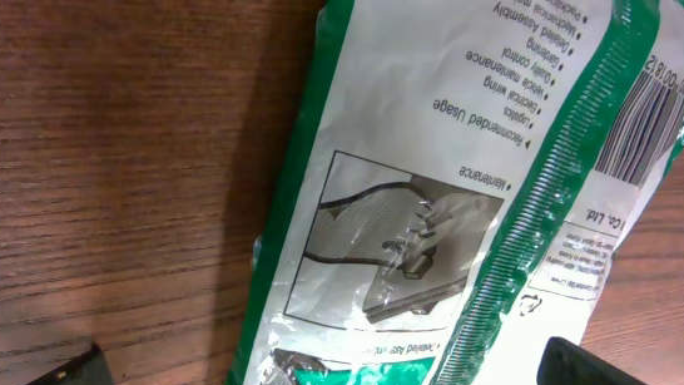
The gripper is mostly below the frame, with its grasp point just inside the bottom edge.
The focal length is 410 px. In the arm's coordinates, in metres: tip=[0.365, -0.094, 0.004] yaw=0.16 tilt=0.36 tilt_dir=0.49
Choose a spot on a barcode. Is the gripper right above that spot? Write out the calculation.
Barcode: pixel (644, 131)
Spot straight below the gripper: (304, 361)
Gap right in the image: about 0.101 m
Gap up in the image: about 0.052 m
Image right, in the arm's axes = (cos(yaw), sin(yaw)) = (cos(0.16), sin(0.16)) = (0.987, 0.159)
Image up, in the arm's axes = (-sin(yaw), cos(yaw)) = (-0.159, 0.987)
Move = gap right * image right + gap up * image up = 0.101 * (0.987, 0.159) + 0.052 * (-0.159, 0.987) = (0.091, 0.067) m
Target = tip + move = (0.365, -0.094) + (0.091, 0.067) = (0.456, -0.027) m
Length of the move = sqrt(0.091^2 + 0.067^2) = 0.113 m
Lined up (within 0.02 m)? 0.113 >= 0.02, so no
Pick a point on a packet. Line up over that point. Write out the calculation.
Packet: pixel (502, 117)
Spot straight below the gripper: (304, 361)
Gap right in the image: about 0.049 m
Gap up in the image: about 0.056 m
Image right, in the arm's axes = (cos(yaw), sin(yaw)) = (cos(0.16), sin(0.16)) = (0.987, 0.159)
Image up, in the arm's axes = (-sin(yaw), cos(yaw)) = (-0.159, 0.987)
Move = gap right * image right + gap up * image up = 0.049 * (0.987, 0.159) + 0.056 * (-0.159, 0.987) = (0.039, 0.063) m
Target = tip + move = (0.365, -0.094) + (0.039, 0.063) = (0.404, -0.031) m
Length of the move = sqrt(0.039^2 + 0.063^2) = 0.074 m
Already lined up (within 0.02 m)? 0.074 >= 0.02, so no
